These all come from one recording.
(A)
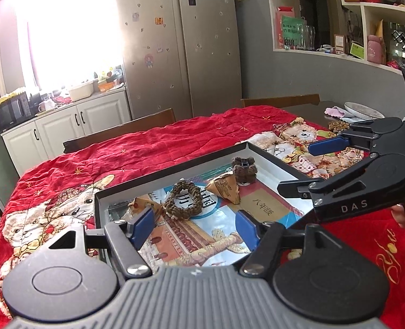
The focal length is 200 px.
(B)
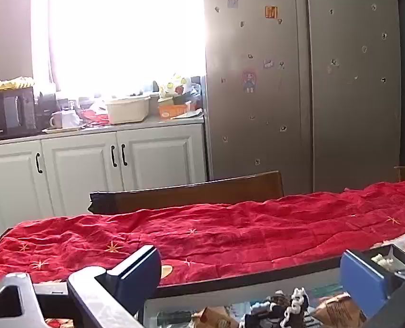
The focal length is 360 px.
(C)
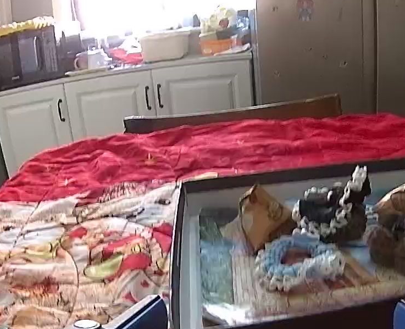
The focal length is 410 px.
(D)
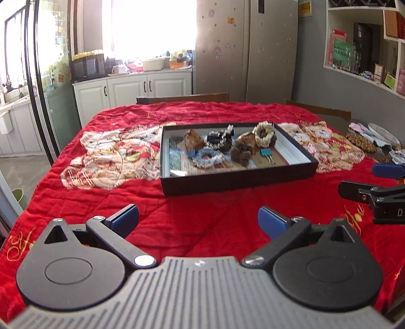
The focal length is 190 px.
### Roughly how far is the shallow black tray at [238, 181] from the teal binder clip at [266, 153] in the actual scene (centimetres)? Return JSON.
{"answer_cm": 14.2}

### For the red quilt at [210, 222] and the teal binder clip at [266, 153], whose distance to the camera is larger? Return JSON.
{"answer": "teal binder clip"}

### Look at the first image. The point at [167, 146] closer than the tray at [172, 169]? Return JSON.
{"answer": false}

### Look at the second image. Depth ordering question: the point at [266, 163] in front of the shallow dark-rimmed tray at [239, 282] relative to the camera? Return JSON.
{"answer": false}

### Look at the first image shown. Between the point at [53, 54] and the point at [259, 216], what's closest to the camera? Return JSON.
{"answer": "point at [259, 216]"}

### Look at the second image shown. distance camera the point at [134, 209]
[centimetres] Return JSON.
{"answer_cm": 82.8}

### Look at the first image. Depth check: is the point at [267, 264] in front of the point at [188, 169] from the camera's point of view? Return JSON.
{"answer": true}

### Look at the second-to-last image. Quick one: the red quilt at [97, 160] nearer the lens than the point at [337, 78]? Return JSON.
{"answer": true}

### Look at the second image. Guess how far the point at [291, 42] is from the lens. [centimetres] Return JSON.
{"answer_cm": 140.9}

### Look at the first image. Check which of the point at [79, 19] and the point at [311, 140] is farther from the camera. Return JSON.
{"answer": "point at [79, 19]"}

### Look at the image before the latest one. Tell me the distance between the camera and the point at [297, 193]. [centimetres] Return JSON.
{"answer_cm": 40.6}

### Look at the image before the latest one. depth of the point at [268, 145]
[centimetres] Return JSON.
{"answer_cm": 58.1}

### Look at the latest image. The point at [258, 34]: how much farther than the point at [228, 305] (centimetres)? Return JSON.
{"answer_cm": 123.1}

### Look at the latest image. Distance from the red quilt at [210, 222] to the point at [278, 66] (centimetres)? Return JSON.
{"answer_cm": 163.5}

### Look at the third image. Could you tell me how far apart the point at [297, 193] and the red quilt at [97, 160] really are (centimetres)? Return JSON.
{"answer_cm": 33.1}

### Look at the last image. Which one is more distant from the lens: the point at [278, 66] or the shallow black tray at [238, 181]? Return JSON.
{"answer": "point at [278, 66]"}

